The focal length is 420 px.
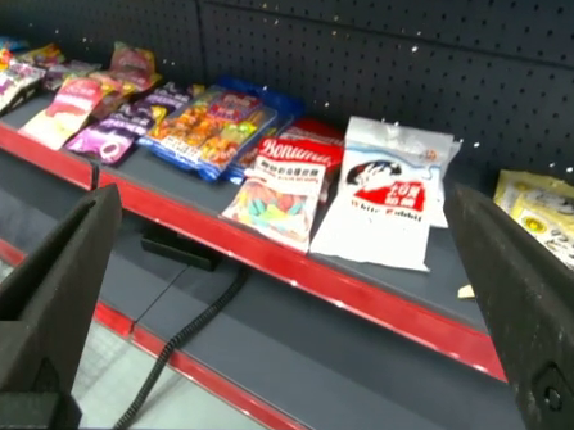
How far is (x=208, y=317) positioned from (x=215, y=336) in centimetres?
4.4

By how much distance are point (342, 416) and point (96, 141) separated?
25.37 inches

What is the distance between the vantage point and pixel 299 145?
602mm

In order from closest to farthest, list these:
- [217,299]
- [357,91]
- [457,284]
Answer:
1. [457,284]
2. [357,91]
3. [217,299]

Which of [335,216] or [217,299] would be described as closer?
[335,216]

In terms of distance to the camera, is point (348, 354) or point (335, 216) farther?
point (348, 354)

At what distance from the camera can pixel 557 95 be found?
22.12 inches

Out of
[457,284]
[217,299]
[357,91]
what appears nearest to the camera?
[457,284]

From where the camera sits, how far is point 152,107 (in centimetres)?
73.0

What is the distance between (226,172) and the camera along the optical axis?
1.997 ft

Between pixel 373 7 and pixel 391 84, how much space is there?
11.4cm

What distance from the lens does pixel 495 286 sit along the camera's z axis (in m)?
0.108

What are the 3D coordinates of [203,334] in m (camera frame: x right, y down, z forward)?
(-0.177, 0.253, 0.878)

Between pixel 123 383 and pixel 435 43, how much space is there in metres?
0.872

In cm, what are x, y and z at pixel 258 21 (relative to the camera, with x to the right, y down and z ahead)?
(-4.6, -31.3, 67.6)

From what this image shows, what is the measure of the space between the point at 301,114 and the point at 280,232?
292 millimetres

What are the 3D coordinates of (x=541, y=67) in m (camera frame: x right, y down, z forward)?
(0.312, -0.183, 0.549)

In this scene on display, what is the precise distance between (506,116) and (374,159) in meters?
0.196

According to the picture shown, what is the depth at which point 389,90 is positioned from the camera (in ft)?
2.151

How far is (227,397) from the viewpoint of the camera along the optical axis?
838 millimetres

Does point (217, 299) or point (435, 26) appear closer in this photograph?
point (435, 26)

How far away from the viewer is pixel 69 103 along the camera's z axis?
0.710 m

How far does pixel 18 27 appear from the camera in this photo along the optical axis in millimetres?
981
